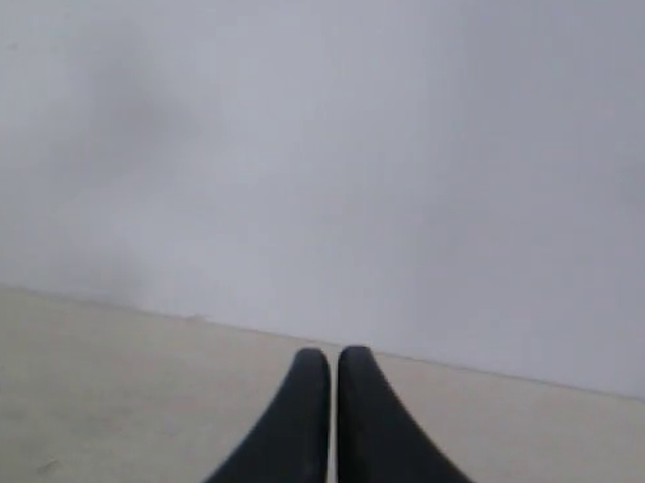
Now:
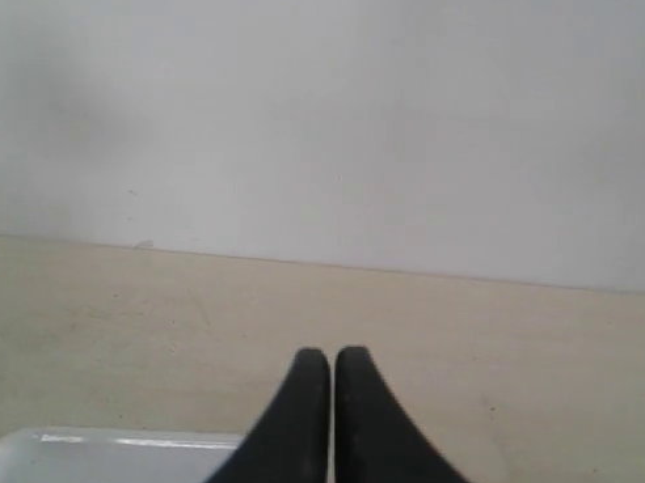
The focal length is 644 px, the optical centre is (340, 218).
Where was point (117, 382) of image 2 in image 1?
[164, 478]
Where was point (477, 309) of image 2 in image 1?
[517, 413]
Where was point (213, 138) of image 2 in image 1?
[267, 225]
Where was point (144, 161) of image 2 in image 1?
[202, 242]
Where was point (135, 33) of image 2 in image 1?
[202, 127]
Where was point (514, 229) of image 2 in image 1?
[559, 333]
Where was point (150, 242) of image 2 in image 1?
[201, 316]
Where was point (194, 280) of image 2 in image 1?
[241, 361]
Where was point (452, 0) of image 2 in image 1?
[508, 115]
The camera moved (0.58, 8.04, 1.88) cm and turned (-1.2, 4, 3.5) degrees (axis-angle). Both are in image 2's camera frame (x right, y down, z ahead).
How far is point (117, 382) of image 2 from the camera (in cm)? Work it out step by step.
Same point in image 1: (164, 478)
Lens distortion: small
Corrected for the turn = (164, 478) rotated by (1.2, -4, -3.5) degrees = (133, 479)
Shift in y = 479 - 382 = 97 px
Pixels from centre = 479 - 218 = 261 px
Depth = (focal length * move down - pixels from centre * move ahead) / shift = (644 * 8.04 - 261 * 1.88) / 97 = (5177.76 - 490.68) / 97 = 4687.08 / 97 = 48.3 cm
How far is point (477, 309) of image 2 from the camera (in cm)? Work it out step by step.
Same point in image 1: (517, 413)
Lens distortion: small
Corrected for the turn = (517, 413) rotated by (1.2, -4, -3.5) degrees = (479, 386)
Shift in y = 386 - 309 = 77 px
Pixels from centre = 386 - 218 = 168 px
Depth = (focal length * move down - pixels from centre * move ahead) / shift = (644 * 8.04 - 168 * 1.88) / 77 = (5177.76 - 315.84) / 77 = 4861.92 / 77 = 63.1 cm
